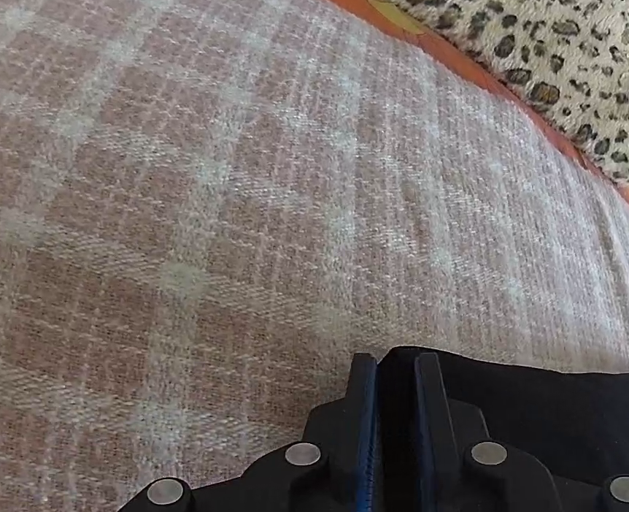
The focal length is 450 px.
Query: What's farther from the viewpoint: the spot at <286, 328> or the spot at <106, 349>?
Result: The spot at <286, 328>
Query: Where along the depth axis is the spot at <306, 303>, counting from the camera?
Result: 13.8 centimetres
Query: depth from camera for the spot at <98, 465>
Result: 9.0 centimetres
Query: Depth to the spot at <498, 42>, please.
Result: 28.1 centimetres
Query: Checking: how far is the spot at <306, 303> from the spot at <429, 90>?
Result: 15.8 centimetres
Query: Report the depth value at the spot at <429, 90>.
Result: 23.4 centimetres
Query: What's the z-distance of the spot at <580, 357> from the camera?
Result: 20.3 centimetres
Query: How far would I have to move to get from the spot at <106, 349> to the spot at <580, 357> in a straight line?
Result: 21.8 centimetres
